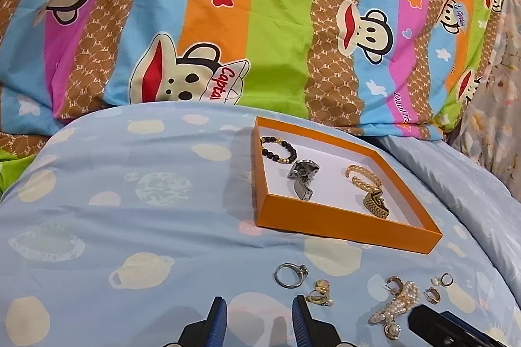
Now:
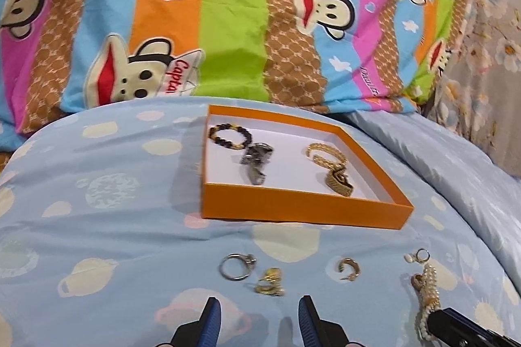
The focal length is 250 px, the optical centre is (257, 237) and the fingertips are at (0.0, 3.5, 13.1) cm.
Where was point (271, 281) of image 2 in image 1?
[322, 292]
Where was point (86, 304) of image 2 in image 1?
[139, 299]
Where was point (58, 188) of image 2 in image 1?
[105, 179]
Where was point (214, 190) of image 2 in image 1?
[272, 201]
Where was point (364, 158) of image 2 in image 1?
[397, 183]
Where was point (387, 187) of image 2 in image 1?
[418, 213]
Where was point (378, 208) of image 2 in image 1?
[410, 232]
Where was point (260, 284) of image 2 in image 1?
[312, 294]
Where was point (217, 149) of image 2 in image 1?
[265, 161]
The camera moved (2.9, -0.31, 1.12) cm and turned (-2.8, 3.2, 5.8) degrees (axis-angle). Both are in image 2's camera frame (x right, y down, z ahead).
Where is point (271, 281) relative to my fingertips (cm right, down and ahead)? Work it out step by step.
In image 1: (322, 292)
Lens distortion: small
With the camera's turn undone = (322, 292) rotated by (2.8, -3.2, -5.8) degrees = (311, 273)
Shift in x = 311 - 271 = 40 px
Pixels from centre = 311 - 257 = 54 px
Depth = (focal length * move right - pixels from centre * move ahead) / shift = (250 * 2.9 - 54 * 1.12) / 40 = (725 - 60.48) / 40 = 664.52 / 40 = 16.6 cm
Right of the camera = (x - centre x) * depth / focal length = (271 - 257) * 16.6 / 250 = 0.9 cm
Down from the camera = (y - centre y) * depth / focal length = (281 - 237) * 16.6 / 250 = 2.9 cm
Offset = (right, down, depth) - fingertips = (0.9, 2.9, 16.6) - (0.0, 3.5, 13.1) = (0.9, -0.6, 3.5) cm
Would closing now pinch that exact spot? no
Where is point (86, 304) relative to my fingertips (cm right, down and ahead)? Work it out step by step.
In image 1: (139, 299)
Lens distortion: too large to triangulate
Depth: about 11.9 cm
Right of the camera: about -10.2 cm
Down from the camera: about 4.0 cm
Offset = (right, down, depth) - fingertips = (-10.2, 4.0, 11.9) - (0.0, 3.5, 13.1) = (-10.2, 0.5, -1.2) cm
Would closing now pinch that exact spot? no
